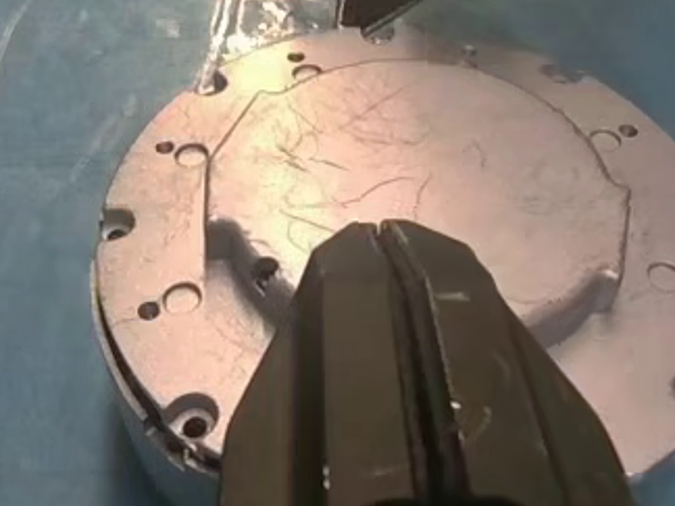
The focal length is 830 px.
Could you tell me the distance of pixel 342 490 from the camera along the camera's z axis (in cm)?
6.1

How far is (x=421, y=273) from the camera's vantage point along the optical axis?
8.1cm

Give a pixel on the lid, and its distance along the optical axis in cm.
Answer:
[457, 163], 12.6 cm

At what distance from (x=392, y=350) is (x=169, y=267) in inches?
2.04

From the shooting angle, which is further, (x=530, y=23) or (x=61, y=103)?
(x=530, y=23)

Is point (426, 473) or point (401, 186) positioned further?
point (401, 186)

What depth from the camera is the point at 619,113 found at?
0.466 feet

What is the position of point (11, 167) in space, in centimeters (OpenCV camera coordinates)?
(-7.4, -1.9, 18.1)

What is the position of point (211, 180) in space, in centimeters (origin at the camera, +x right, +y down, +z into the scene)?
(-1.9, -1.1, 12.1)

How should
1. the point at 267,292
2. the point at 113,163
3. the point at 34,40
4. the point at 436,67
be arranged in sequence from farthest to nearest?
the point at 34,40 → the point at 113,163 → the point at 436,67 → the point at 267,292

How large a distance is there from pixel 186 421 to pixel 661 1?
8.12 inches

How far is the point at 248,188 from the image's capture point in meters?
0.119

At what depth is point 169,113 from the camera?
5.34 inches

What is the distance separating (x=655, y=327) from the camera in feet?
0.376

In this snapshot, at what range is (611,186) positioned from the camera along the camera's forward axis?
125 mm

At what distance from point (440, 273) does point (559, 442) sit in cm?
2.1

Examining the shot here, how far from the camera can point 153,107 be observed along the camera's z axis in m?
0.197

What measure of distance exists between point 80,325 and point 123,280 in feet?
0.157
